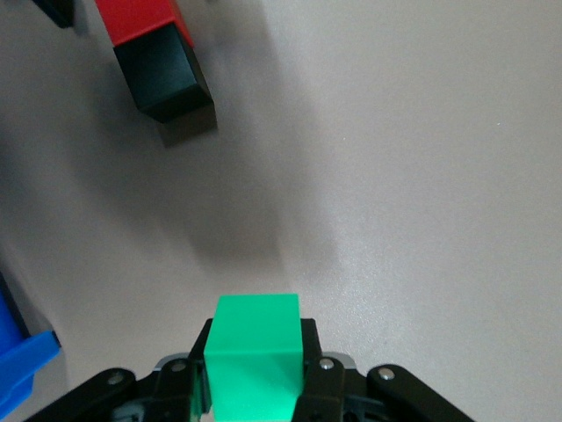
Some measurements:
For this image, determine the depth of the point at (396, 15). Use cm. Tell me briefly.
From where the picture was taken, the point at (396, 15) is about 20.1 cm away.
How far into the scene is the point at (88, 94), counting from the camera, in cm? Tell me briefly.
The camera sees the point at (88, 94) at a depth of 20.7 cm.
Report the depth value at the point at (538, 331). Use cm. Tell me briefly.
The camera is separated from the point at (538, 331) by 21.5 cm.
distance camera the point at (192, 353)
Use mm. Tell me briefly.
Looking through the camera, the point at (192, 353) is about 127 mm away.
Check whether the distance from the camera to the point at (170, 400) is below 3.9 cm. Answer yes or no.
no
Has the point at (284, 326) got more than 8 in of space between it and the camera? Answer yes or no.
no
